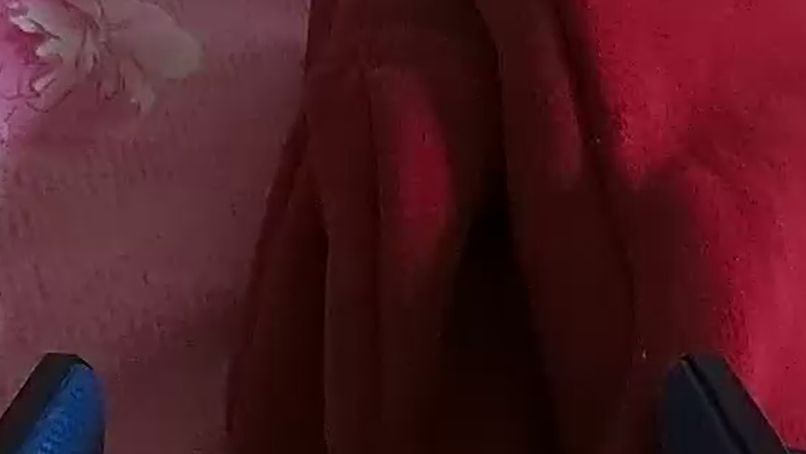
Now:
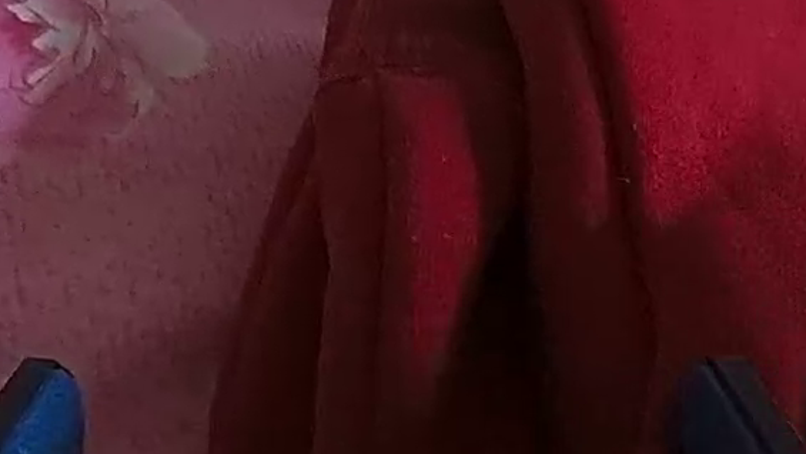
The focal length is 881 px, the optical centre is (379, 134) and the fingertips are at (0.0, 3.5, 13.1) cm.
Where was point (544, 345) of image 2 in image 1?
[519, 310]
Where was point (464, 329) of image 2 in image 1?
[456, 300]
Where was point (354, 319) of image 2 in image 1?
[355, 296]
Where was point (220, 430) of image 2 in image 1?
[235, 406]
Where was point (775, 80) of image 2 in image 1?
[733, 58]
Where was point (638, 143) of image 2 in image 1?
[608, 123]
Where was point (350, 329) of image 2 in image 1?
[351, 306]
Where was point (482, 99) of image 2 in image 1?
[460, 87]
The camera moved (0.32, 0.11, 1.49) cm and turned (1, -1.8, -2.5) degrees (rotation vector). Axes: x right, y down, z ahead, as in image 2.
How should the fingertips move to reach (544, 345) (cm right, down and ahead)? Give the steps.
Same point in image 1: (519, 310)
Lens distortion: too large to triangulate
Estimated depth: about 13.1 cm
Right of the camera = (x - centre x) * depth / focal length = (544 - 379) * 13.1 / 881 = 2.5 cm
Down from the camera = (y - centre y) * depth / focal length = (345 - 134) * 13.1 / 881 = 3.1 cm
From the fingertips = (right, down, depth) - fingertips = (2.5, 3.1, 13.1) - (0.0, 3.5, 13.1) = (2.5, -0.4, 0.0) cm
Would the fingertips close on that exact spot? maybe
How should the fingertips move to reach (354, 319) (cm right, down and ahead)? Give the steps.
Same point in image 1: (355, 296)
Lens distortion: small
Without the rotation = (355, 296) rotated by (-1, 1.8, 2.5) degrees = (375, 311)
Parallax in x = 375 - 354 = 21 px
Pixels from centre = 375 - 379 = -4 px
Depth = (focal length * move right - pixels from centre * move ahead) / parallax = (881 * 0.32 - (-4) * 1.49) / 21 = (281.92 - (-5.96)) / 21 = 287.88 / 21 = 13.7 cm
Right of the camera = (x - centre x) * depth / focal length = (354 - 379) * 13.7 / 881 = -0.4 cm
Down from the camera = (y - centre y) * depth / focal length = (319 - 134) * 13.7 / 881 = 2.9 cm
From the fingertips = (right, down, depth) - fingertips = (-0.4, 2.9, 13.7) - (0.0, 3.5, 13.1) = (-0.4, -0.6, 0.6) cm
Would the fingertips close on that exact spot? maybe
